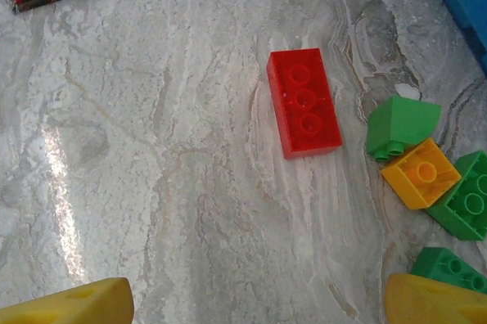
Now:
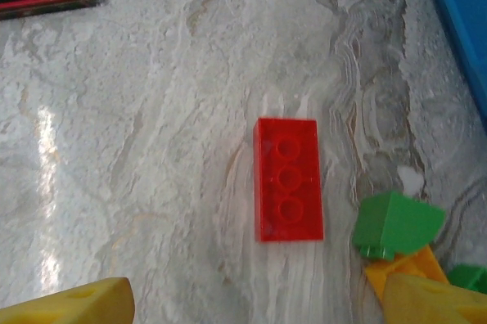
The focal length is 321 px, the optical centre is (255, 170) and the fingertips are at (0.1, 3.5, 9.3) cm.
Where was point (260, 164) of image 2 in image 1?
[279, 91]
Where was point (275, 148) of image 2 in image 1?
[289, 76]
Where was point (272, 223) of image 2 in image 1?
[297, 137]
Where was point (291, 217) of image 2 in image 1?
[312, 129]
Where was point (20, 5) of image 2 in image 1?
out of view
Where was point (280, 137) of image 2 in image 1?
[291, 66]
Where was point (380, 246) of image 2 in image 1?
[390, 142]
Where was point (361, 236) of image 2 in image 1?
[373, 142]
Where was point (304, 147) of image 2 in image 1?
[313, 72]
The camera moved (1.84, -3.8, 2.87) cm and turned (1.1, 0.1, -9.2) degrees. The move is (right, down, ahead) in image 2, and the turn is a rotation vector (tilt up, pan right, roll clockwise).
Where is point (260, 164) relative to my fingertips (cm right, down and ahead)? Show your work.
Match in image 1: (279, 91)
Lens distortion: small
With the camera's turn undone = (279, 91) rotated by (-1.1, -0.1, 9.2) degrees = (290, 102)
Disparity in y = 102 − 164 = -62 px
Pixels from centre = 102 − 170 = -68 px
Depth = (focal length × move down − pixels from centre × move ahead) / disparity = (321 × (-3.8) − (-68) × 2.87) / (-62) = (-1219.8 − (-195.16)) / (-62) = -1024.64 / (-62) = 16.5 cm
Right of the camera = (x − centre x) × depth / focal length = (260 − 255) × 16.5 / 321 = 0.3 cm
Down from the camera = (y − centre y) × depth / focal length = (164 − 170) × 16.5 / 321 = -0.3 cm
From the fingertips = (right, down, depth) − fingertips = (0.3, -0.3, 16.5) − (0.1, 3.5, 9.3) = (0.2, -3.8, 7.2) cm
Between the fingers? no
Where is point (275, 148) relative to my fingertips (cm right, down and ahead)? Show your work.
Match in image 1: (289, 76)
Lens distortion: small
With the camera's turn undone = (289, 76) rotated by (-1.1, -0.1, 9.2) degrees = (302, 89)
Disparity in y = 89 − 148 = -59 px
Pixels from centre = 89 − 170 = -81 px
Depth = (focal length × move down − pixels from centre × move ahead) / disparity = (321 × (-3.8) − (-81) × 2.87) / (-59) = (-1219.8 − (-232.47)) / (-59) = -987.33 / (-59) = 16.7 cm
Right of the camera = (x − centre x) × depth / focal length = (275 − 255) × 16.7 / 321 = 1.0 cm
Down from the camera = (y − centre y) × depth / focal length = (148 − 170) × 16.7 / 321 = -1.1 cm
From the fingertips = (right, down, depth) − fingertips = (1.0, -1.1, 16.7) − (0.1, 3.5, 9.3) = (0.9, -4.6, 7.4) cm
Between the fingers? no
